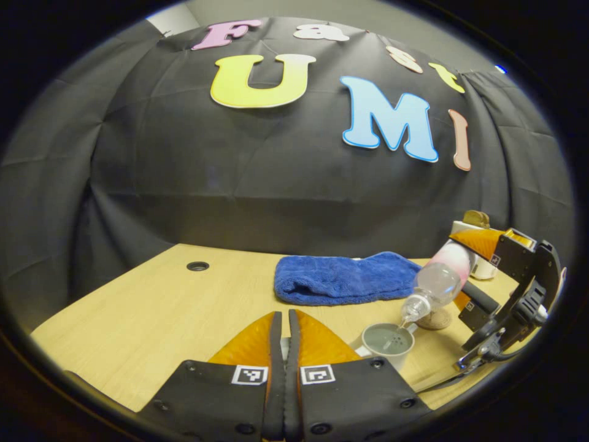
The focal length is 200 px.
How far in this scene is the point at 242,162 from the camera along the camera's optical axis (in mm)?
530

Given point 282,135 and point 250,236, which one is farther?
point 250,236

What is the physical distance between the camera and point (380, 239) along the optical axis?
609 millimetres

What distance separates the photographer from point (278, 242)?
0.595 m

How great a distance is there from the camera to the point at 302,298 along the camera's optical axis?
0.338 m

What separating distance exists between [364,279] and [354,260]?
10.4 cm

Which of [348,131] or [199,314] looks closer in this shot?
[199,314]

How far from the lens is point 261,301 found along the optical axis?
334 mm

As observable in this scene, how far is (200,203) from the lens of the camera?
54.4cm

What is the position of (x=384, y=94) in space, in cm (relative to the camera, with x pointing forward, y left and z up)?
(50.9, -33.1, 51.6)

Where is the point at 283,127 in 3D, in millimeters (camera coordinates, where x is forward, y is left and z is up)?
(521, 30, 313)

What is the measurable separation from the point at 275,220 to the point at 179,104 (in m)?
0.561

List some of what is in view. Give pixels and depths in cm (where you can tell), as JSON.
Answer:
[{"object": "tilted bottle", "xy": [439, 282]}, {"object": "folded blue towel", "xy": [344, 280], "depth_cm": 37.9}, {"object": "wooden table", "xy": [166, 318], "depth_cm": 22.6}, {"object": "teapot", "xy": [387, 341], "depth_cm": 17.5}]

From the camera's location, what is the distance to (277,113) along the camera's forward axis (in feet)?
1.673

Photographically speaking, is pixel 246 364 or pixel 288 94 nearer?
pixel 246 364

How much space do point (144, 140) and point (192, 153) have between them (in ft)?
0.731

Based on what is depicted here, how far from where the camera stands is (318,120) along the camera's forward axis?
1.717ft

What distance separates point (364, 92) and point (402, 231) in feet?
1.842
